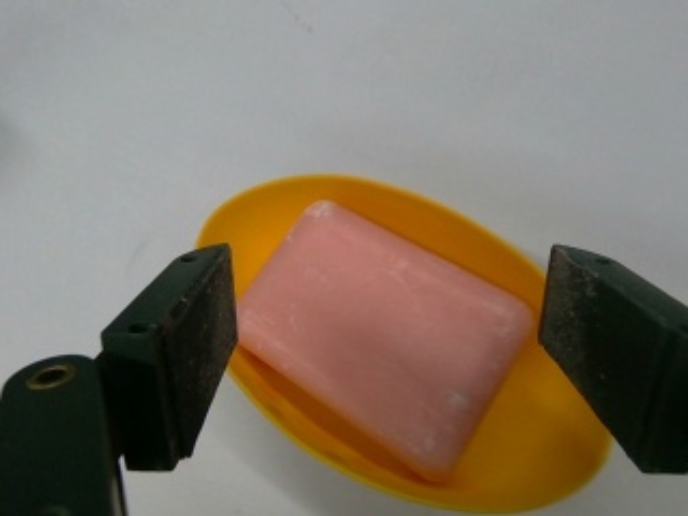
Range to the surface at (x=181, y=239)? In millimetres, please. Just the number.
223
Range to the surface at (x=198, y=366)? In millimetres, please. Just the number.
81
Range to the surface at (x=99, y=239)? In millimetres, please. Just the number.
234
